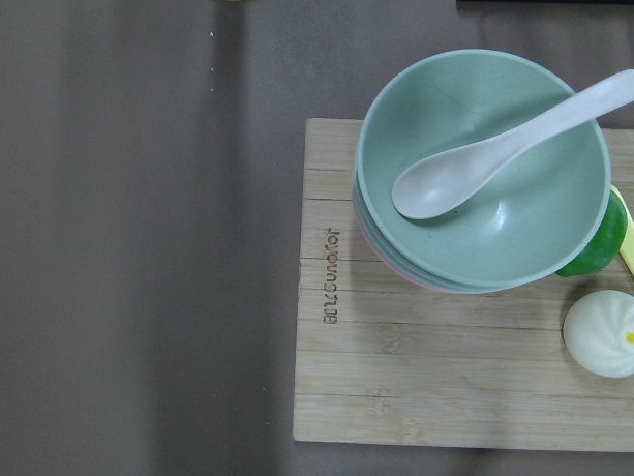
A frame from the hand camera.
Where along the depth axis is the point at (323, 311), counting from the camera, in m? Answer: 0.353 metres
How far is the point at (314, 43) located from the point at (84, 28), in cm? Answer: 18.8 centimetres
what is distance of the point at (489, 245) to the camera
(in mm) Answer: 292 millimetres
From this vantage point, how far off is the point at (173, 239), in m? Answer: 0.370 metres
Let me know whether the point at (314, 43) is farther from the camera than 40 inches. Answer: No
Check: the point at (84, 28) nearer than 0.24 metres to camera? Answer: No
